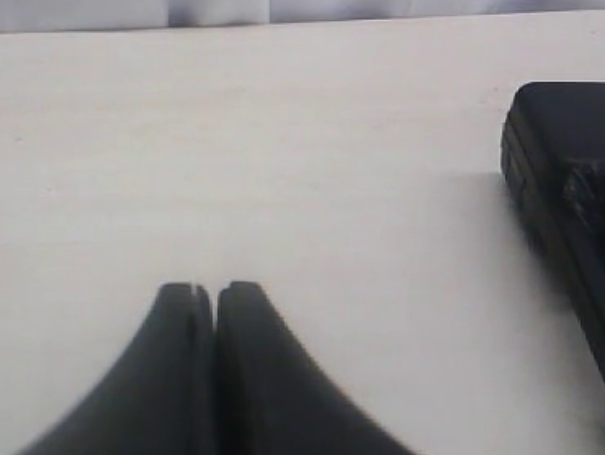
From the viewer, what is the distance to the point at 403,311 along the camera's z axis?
39.4cm

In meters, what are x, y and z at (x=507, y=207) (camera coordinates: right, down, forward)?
(0.114, -0.012, 0.466)

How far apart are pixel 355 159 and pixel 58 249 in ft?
0.621

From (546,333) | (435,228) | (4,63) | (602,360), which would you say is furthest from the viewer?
(4,63)

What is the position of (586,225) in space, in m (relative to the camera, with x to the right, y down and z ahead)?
(0.127, -0.002, 0.382)

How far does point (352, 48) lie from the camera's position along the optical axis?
632 mm

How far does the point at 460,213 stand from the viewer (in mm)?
459

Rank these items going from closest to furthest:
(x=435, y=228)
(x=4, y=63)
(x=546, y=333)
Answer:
(x=546, y=333) → (x=435, y=228) → (x=4, y=63)

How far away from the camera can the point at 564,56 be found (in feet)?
2.041

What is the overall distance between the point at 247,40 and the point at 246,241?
0.264m

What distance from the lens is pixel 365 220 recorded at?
1.485 feet

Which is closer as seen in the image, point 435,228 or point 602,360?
point 602,360

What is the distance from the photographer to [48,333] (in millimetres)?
373

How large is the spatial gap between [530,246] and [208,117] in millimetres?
225

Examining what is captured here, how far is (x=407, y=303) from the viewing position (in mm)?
400

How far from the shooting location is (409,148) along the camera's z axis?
513 millimetres

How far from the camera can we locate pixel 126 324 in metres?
0.380

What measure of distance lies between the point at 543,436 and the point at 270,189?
0.202 meters

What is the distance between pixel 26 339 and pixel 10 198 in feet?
0.393

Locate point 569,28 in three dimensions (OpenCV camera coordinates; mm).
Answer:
(213, -160, 663)

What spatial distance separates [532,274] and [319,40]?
30.1cm

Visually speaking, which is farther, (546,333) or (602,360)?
(546,333)

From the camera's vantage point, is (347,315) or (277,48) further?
(277,48)
